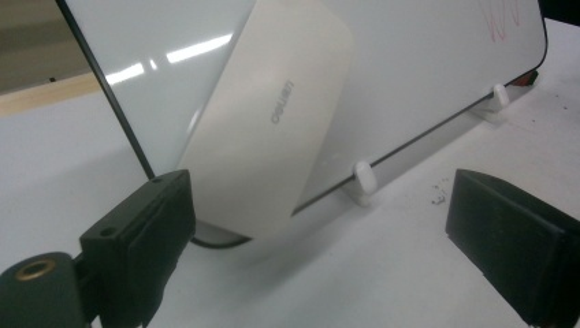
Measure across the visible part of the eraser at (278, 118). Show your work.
True size ≈ 6.0 cm
Edges: (213, 92), (323, 137)
Size in the image = √((323 - 213)² + (137 - 92)²) = 119 px
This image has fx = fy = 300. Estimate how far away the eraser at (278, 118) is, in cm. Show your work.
Distance = focal length · true size / size in the image = 300 · 6.0 / 119 = 15.1 cm
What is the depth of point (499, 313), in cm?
16.8
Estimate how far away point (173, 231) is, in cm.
7.8
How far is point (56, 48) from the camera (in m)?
0.99
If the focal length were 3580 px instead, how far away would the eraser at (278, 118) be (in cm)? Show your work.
Distance = focal length · true size / size in the image = 3580 · 6.0 / 119 = 180.5 cm
